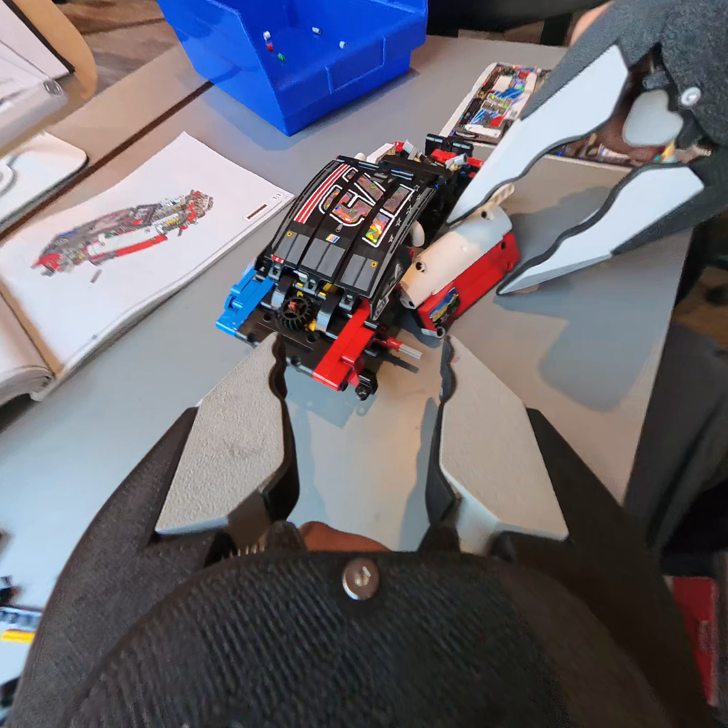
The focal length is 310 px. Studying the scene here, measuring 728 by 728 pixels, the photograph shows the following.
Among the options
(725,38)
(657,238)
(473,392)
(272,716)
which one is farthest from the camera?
(657,238)

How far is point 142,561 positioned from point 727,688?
25.4 centimetres

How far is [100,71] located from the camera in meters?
2.193

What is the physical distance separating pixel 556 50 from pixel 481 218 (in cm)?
35.4

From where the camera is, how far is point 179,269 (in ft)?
0.894

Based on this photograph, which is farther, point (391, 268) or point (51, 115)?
point (51, 115)

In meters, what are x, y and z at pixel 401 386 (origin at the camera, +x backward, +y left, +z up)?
(-0.203, -0.026, -0.015)

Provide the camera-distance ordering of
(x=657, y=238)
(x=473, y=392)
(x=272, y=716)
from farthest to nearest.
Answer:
1. (x=657, y=238)
2. (x=473, y=392)
3. (x=272, y=716)

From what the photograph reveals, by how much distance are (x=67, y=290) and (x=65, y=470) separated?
0.160 meters

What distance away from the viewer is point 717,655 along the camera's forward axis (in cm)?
15.0

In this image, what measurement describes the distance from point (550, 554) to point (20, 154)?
0.665 meters

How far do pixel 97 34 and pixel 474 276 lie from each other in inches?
164.57

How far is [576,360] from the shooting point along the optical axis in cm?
19.6

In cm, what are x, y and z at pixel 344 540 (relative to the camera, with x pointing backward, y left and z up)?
(-16.4, 1.0, -9.4)

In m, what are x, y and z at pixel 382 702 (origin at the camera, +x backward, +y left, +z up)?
(-0.038, -0.002, -0.042)

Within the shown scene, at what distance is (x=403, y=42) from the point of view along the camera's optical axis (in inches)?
13.53

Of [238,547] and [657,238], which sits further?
[657,238]

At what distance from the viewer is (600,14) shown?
13.1cm

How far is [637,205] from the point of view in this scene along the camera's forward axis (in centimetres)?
15.4

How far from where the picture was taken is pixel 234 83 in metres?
0.370

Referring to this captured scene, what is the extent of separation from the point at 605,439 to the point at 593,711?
17.4 cm

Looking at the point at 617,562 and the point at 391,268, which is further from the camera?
the point at 391,268

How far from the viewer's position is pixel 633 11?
0.126 metres
